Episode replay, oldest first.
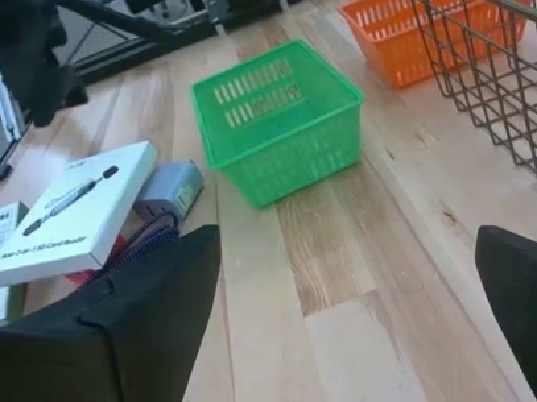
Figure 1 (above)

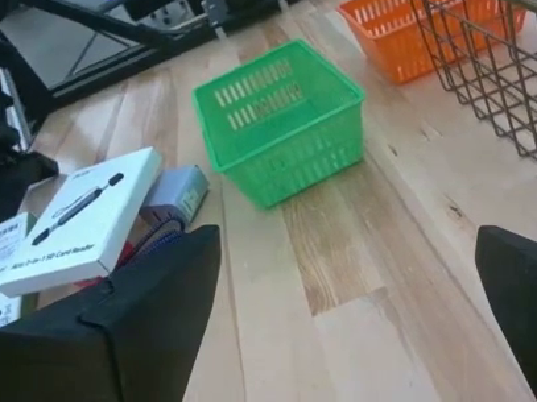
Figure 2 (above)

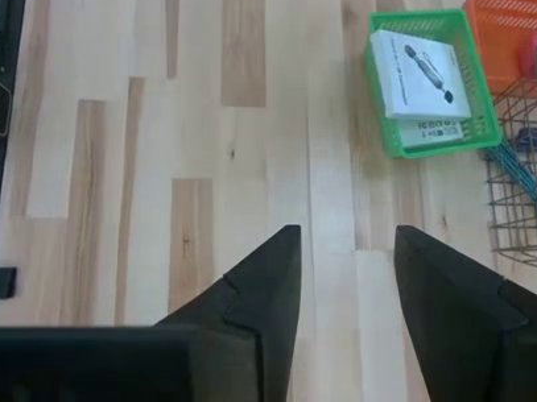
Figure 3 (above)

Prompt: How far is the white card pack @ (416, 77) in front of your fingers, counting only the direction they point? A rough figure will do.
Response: 324 mm

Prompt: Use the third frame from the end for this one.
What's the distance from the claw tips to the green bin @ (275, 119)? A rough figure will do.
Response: 313 mm

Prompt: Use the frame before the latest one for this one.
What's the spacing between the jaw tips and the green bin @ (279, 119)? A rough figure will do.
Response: 313 mm

